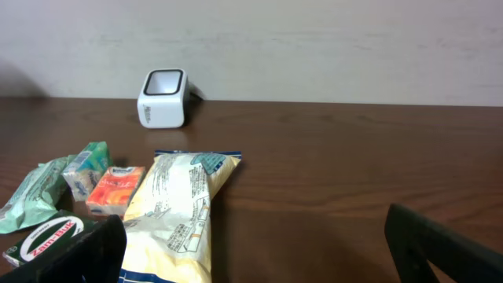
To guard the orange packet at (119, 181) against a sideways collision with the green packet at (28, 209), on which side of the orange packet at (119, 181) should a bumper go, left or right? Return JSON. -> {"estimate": "left"}
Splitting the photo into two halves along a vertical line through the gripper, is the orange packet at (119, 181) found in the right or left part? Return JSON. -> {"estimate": "left"}
